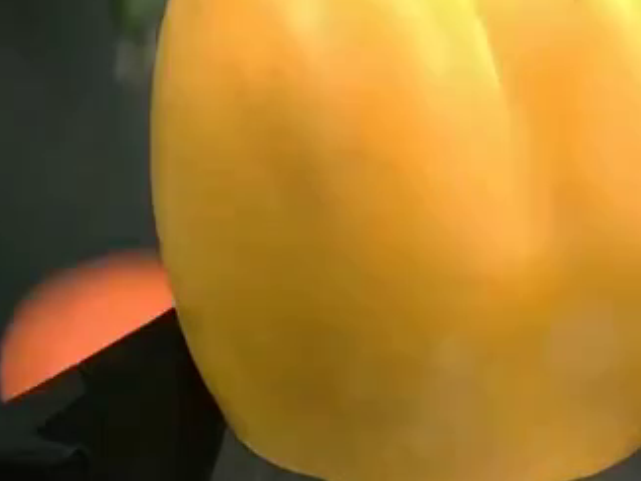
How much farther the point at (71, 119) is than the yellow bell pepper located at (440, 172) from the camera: 222mm.
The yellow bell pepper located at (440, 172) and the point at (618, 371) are 33mm apart.
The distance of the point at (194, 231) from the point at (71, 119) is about 236mm.
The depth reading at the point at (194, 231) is 75mm.
